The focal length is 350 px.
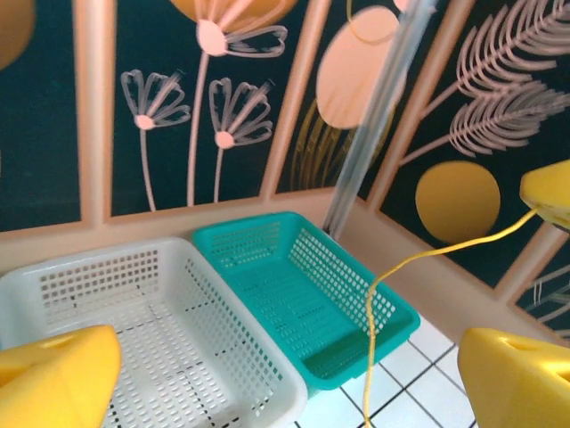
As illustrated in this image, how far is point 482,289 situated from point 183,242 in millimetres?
608

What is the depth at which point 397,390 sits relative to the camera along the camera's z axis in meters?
0.576

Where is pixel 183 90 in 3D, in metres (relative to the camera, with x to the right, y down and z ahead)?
(-0.154, -0.193, 0.539)

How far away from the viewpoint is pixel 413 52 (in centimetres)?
75.7

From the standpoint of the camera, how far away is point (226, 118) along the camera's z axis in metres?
0.615

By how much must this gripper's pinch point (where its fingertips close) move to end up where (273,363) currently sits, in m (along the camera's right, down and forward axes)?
(-0.013, 0.152, 0.352)

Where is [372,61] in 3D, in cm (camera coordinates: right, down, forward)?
(19.4, -33.5, 75.9)

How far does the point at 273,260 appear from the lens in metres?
0.773

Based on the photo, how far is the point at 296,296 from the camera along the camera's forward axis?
69.8 centimetres

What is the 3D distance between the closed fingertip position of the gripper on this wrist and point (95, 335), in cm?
4.8

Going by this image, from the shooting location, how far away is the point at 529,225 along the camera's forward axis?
0.650 metres

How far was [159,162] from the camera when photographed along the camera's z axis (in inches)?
22.95

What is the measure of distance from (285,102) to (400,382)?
542mm

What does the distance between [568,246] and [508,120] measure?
0.247m

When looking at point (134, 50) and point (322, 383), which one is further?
point (134, 50)

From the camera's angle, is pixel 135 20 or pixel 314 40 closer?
pixel 135 20

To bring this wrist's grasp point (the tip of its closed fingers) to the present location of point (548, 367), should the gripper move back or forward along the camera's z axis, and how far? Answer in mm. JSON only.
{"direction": "back", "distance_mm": 25}

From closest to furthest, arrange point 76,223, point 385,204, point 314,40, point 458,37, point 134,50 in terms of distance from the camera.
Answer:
point 134,50, point 76,223, point 314,40, point 458,37, point 385,204

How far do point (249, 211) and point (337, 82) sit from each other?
0.330 m

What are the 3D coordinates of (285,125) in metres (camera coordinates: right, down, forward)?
(0.004, -0.182, 0.709)

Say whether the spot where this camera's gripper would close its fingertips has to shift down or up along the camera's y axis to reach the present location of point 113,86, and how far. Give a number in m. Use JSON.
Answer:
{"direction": "up", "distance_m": 0.210}

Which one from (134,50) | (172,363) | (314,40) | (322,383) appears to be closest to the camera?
(322,383)

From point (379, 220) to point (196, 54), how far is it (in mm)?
586

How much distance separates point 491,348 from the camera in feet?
0.265

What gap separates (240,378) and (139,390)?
0.133 metres

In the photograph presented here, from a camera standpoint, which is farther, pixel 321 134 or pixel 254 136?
pixel 321 134

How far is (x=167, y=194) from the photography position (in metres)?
0.627
